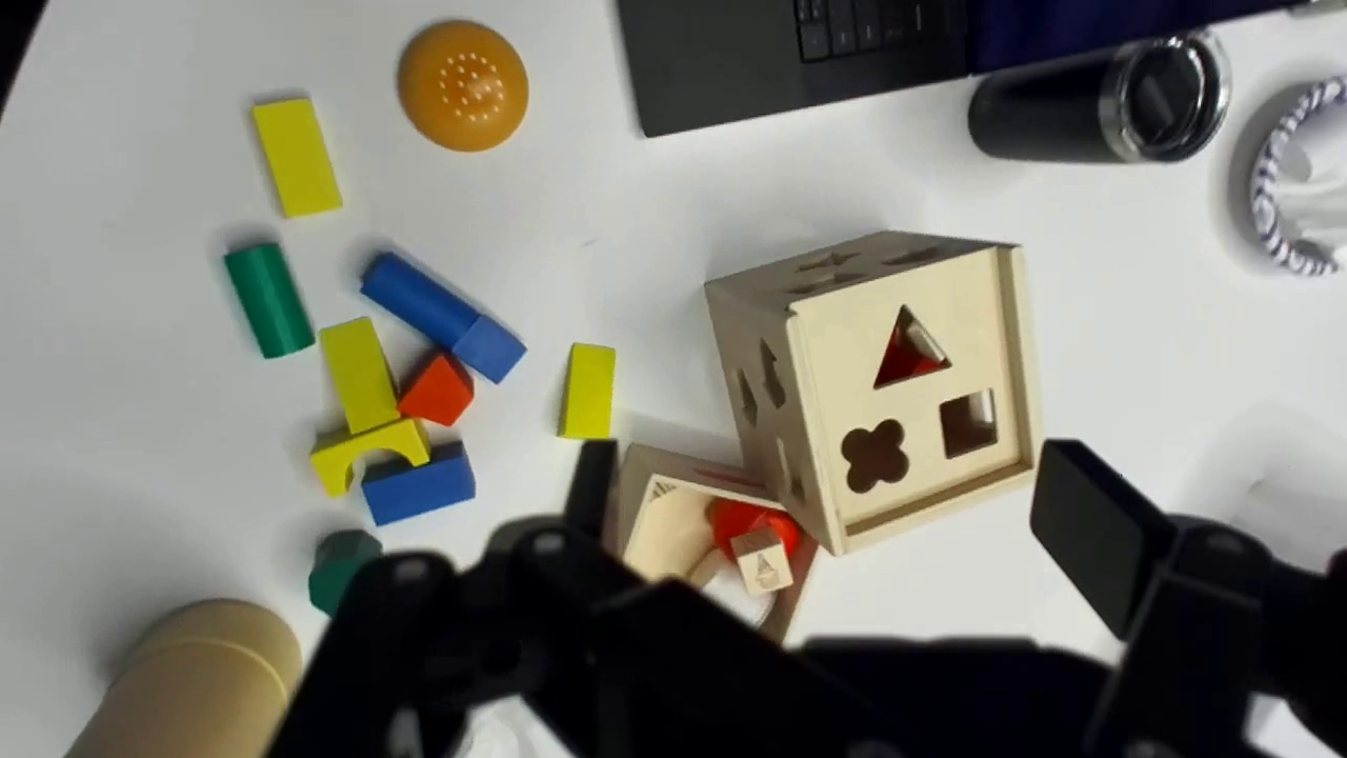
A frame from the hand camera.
Prompt: Which has the larger distance to the camera, the orange dome or the little wooden cube?
Response: the little wooden cube

Prompt: Tell me the width of the orange block in the real world. I need it in cm.
Response: 3.6 centimeters

Prompt: I'd like to know which is nearer the camera: the small wooden box or the red marking.
Response: the small wooden box

